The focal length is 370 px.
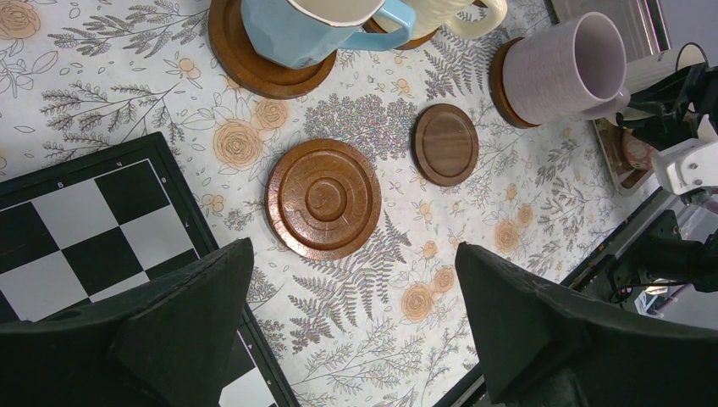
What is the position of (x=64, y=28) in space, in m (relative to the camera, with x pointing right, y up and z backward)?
(-0.206, 0.125, -0.251)

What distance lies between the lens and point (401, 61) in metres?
0.38

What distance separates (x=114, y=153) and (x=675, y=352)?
11.65 inches

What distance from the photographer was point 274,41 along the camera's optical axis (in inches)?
9.97

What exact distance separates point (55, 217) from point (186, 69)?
0.14 metres

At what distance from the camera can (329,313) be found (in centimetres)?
34.2

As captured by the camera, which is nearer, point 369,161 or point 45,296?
point 45,296

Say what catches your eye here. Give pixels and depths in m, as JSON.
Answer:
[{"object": "orange-brown coaster", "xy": [322, 199], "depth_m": 0.331}]

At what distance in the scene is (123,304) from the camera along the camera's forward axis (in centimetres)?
8.0

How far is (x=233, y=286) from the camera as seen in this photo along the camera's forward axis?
125 millimetres

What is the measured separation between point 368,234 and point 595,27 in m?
0.32

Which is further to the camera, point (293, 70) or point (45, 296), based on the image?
point (293, 70)

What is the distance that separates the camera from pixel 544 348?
0.273 ft

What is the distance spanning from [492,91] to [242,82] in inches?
11.34

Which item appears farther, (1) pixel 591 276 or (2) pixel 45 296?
(1) pixel 591 276

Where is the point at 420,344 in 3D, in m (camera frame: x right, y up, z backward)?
(0.064, -0.146, -0.388)

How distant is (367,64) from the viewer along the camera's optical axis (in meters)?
0.36

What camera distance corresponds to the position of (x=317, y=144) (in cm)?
32.5
